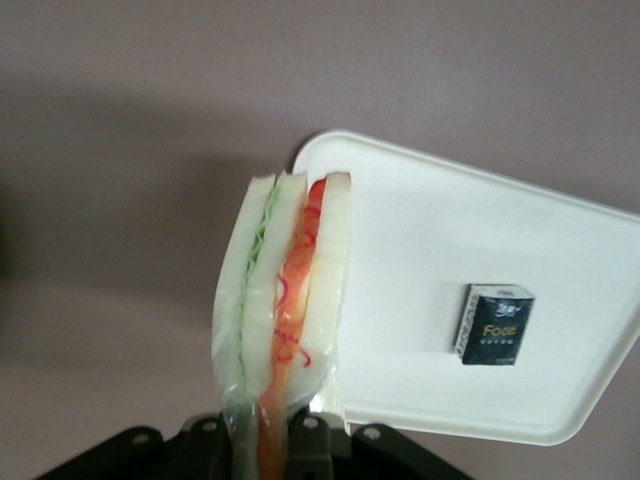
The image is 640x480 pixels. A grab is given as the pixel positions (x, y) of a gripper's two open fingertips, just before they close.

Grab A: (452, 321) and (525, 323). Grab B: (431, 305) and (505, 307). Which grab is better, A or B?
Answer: A

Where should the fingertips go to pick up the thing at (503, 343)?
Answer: [[457, 361], [480, 279]]

